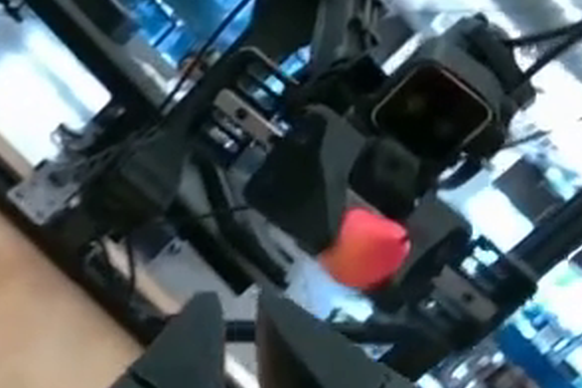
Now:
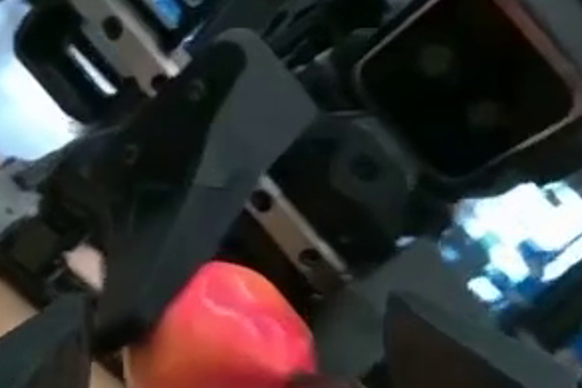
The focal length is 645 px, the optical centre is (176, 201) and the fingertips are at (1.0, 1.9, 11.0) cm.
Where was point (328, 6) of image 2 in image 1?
[343, 75]
